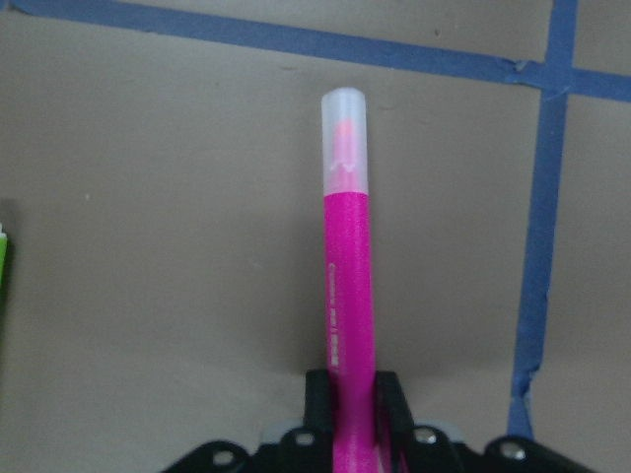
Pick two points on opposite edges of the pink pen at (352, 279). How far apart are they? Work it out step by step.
True size ~ 1.4 cm
Endpoints: (327, 281), (370, 279)
Size in the image = sqrt((370 - 327)**2 + (281 - 279)**2) = 43 px
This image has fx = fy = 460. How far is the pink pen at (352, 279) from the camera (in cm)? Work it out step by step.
Depth = focal length * true size / size in the image = 460 * 1.4 / 43 = 15.0 cm
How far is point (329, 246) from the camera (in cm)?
15.2
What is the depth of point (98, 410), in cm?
15.7
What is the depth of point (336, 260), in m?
0.149
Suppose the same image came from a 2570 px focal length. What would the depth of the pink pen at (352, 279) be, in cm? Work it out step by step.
Depth = focal length * true size / size in the image = 2570 * 1.4 / 43 = 83.7 cm
